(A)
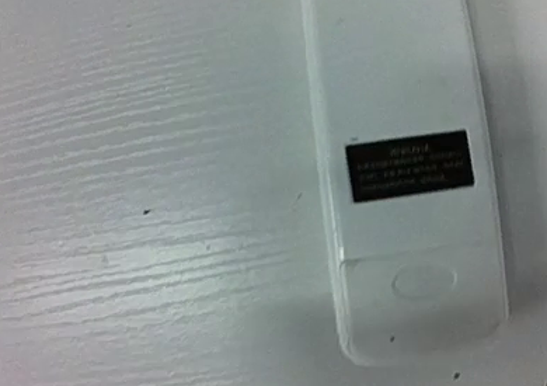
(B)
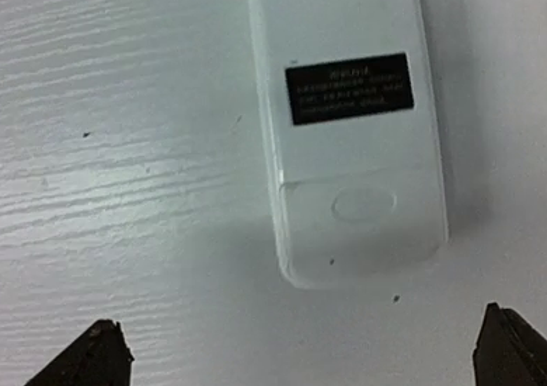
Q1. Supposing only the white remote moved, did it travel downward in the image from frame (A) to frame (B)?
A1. no

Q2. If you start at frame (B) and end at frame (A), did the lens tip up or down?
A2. up

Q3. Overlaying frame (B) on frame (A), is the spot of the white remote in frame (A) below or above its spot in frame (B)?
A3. below

